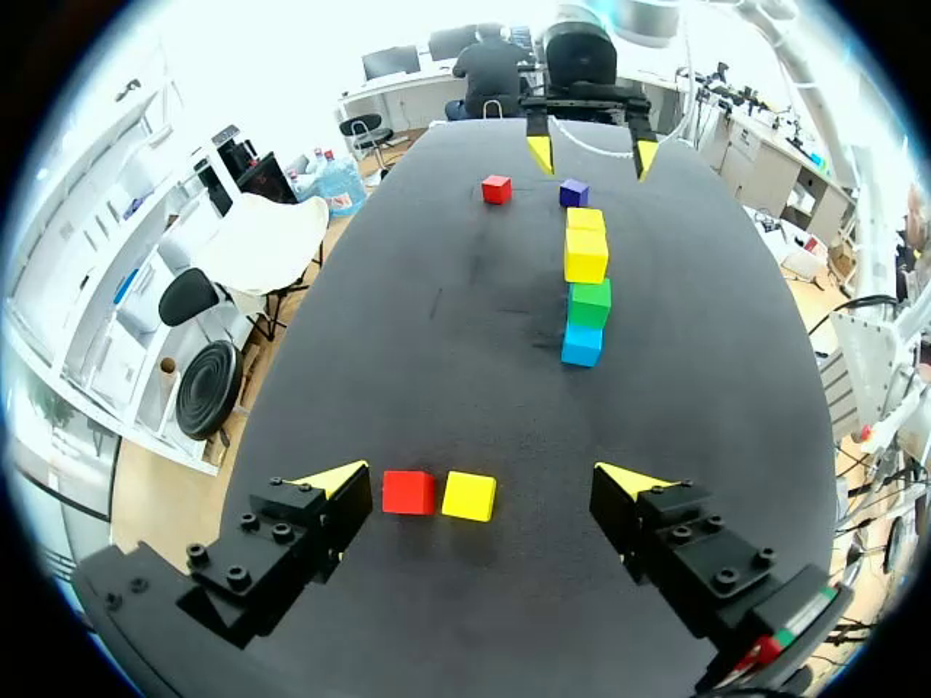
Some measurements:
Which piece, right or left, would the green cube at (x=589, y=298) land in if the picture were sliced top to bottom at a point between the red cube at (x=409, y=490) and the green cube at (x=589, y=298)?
right

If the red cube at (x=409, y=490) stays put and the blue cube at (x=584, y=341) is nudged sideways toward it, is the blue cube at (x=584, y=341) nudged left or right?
left

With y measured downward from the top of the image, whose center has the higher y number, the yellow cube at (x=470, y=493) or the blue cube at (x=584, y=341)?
the yellow cube

